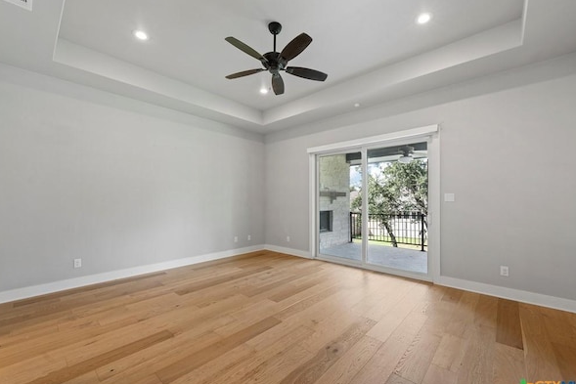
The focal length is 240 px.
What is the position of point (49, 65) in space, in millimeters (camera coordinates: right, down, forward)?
(-2995, -1579, 3117)

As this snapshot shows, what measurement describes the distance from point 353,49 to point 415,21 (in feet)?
2.47

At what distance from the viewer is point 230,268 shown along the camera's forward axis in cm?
442

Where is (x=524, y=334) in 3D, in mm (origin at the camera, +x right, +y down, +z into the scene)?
(2186, 1322, 2222)

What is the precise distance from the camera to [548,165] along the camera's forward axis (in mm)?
2909

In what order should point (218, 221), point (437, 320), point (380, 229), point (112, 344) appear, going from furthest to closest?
point (218, 221), point (380, 229), point (437, 320), point (112, 344)

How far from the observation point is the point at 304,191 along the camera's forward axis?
17.9 ft

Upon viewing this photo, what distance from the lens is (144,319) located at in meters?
2.53

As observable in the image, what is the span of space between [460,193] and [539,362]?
214 centimetres

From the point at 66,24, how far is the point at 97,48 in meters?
0.45

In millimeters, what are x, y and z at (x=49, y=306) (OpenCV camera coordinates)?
(-2814, 1355, 2844)

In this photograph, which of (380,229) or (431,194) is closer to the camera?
(431,194)

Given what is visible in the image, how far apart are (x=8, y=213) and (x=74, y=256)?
0.90 m

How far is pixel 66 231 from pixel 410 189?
5223mm

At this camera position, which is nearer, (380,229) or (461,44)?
(461,44)

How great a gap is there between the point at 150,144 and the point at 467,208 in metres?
5.11

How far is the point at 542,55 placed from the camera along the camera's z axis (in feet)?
9.46

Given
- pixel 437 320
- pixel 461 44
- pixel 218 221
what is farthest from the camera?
pixel 218 221

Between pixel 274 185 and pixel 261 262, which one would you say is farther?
pixel 274 185

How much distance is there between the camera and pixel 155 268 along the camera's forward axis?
4244mm

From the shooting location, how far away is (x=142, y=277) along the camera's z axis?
388 cm

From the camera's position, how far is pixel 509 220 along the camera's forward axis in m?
3.11

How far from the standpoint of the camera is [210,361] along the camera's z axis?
185cm
